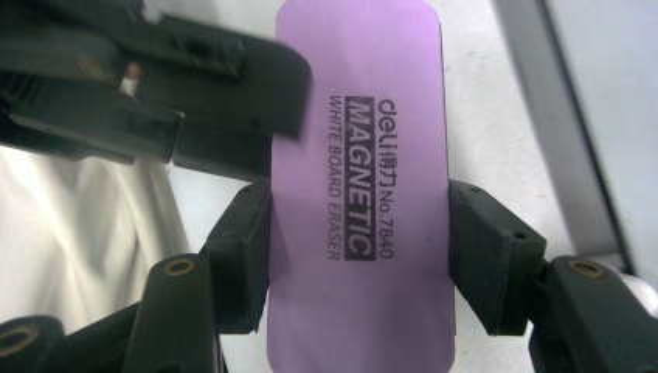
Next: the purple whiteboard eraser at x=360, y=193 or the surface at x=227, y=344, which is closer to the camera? The purple whiteboard eraser at x=360, y=193
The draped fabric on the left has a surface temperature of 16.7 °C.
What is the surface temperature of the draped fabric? 16.7 °C
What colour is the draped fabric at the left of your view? Off-white
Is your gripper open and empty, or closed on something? Closed on something
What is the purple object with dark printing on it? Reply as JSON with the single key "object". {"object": "magnetic whiteboard eraser"}
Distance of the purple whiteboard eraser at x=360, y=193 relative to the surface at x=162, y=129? 0.080 m
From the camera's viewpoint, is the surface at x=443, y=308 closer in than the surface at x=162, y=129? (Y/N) Y
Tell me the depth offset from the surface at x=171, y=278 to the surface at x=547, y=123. 0.070 m
